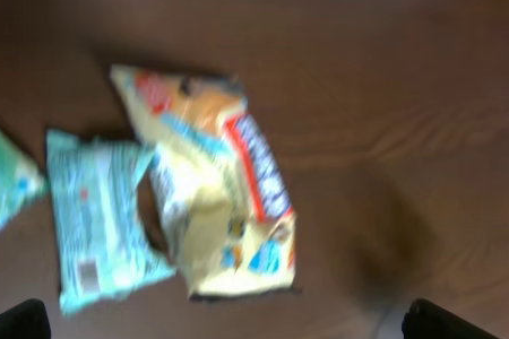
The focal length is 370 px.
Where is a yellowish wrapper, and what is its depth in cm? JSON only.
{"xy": [224, 202], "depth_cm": 29.0}
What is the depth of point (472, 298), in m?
0.55
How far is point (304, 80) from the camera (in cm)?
41.2
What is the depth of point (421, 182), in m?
0.51
